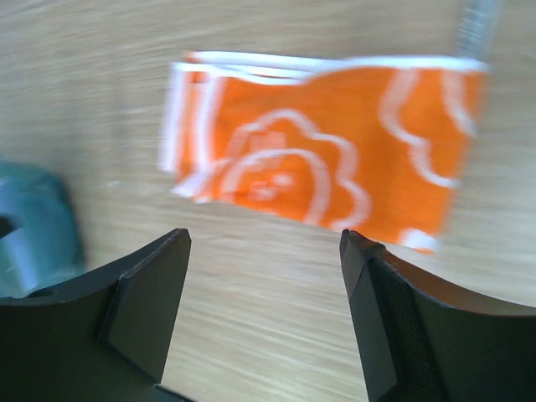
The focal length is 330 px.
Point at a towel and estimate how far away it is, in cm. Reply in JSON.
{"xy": [354, 142], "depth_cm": 24.3}
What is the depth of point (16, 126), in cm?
47.6
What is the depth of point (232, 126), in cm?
28.5
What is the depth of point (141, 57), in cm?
34.3
